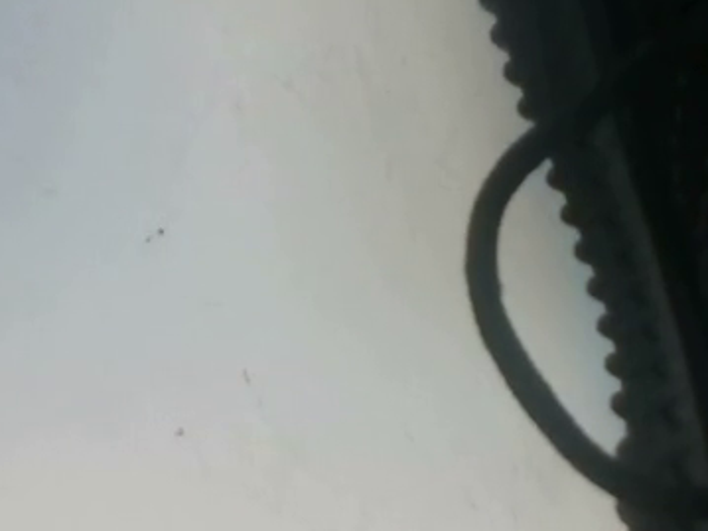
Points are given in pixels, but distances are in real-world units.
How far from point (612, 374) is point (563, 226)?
4.8 cm

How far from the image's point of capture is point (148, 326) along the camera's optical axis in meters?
0.326

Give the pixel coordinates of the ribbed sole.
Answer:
(626, 253)

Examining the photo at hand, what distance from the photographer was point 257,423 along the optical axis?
330 mm

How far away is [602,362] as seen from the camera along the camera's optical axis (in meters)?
0.364

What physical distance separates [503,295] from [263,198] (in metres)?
0.079

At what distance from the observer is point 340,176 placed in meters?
0.348

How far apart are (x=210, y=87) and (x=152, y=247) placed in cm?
4.8

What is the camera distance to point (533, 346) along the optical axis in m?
0.359

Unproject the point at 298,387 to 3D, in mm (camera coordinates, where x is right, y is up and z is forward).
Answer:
(-16, -35, 335)

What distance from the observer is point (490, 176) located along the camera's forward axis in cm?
36.2

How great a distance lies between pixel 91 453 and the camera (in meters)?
0.317

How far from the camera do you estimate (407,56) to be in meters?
0.359

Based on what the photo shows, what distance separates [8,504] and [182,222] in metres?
0.087

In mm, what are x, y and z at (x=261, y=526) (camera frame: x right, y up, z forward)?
(-26, -72, 327)
